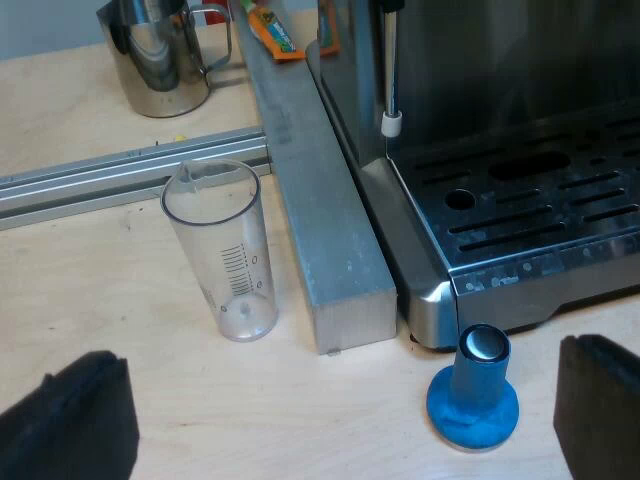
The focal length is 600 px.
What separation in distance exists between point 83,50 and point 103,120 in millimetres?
147

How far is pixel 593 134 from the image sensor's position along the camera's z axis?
1.390 feet

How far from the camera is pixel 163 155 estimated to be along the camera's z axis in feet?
1.603

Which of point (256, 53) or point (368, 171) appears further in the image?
point (256, 53)

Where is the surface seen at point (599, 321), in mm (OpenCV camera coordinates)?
(171, 42, 386)

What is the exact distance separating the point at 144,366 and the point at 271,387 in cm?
8.5

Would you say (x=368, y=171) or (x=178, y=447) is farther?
(x=368, y=171)

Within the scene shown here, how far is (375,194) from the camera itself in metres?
0.406

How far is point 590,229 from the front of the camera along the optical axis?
1.194ft

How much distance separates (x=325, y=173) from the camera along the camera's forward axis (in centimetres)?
42.5

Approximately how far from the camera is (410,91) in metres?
0.392

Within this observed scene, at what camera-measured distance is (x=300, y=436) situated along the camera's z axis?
0.348m

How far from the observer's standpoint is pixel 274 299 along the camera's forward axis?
393mm

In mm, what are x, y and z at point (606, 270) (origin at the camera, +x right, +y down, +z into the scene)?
(163, 9, 359)

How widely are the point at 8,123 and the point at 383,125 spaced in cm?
39.2

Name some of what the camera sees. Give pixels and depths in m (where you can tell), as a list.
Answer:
- orange packet (273, 30): 0.537 m
- shiny metal jug (160, 60): 0.535 m
- light wooden table (120, 300): 0.427 m
- thick square aluminium bar (320, 199): 0.407 m
- measuring glass (222, 250)
- espresso machine (481, 60): 0.391 m

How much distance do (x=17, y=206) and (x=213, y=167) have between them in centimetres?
22.2

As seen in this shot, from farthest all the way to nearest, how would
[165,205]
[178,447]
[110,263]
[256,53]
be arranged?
[256,53] → [110,263] → [178,447] → [165,205]
